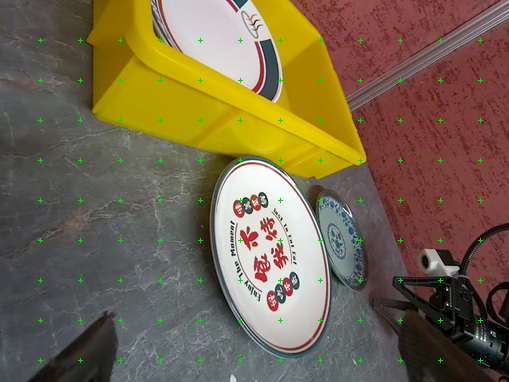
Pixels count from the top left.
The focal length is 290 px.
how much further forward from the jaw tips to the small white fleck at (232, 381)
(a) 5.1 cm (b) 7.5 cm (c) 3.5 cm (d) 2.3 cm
b
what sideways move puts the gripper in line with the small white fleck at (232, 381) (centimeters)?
2.0 cm left
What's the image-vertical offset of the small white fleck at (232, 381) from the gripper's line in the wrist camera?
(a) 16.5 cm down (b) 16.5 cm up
a
